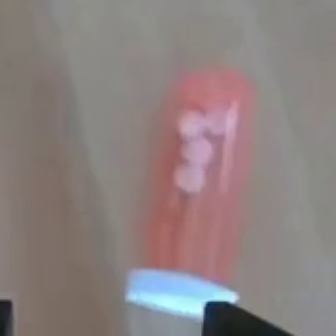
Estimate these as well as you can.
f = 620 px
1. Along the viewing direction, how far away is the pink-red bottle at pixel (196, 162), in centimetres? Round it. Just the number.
19
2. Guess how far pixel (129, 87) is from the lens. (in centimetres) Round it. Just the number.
19
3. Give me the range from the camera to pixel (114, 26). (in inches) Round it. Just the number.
8
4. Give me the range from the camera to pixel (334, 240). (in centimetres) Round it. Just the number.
19
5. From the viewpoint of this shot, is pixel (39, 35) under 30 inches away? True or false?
True
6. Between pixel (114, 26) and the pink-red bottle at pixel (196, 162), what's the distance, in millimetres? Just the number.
48
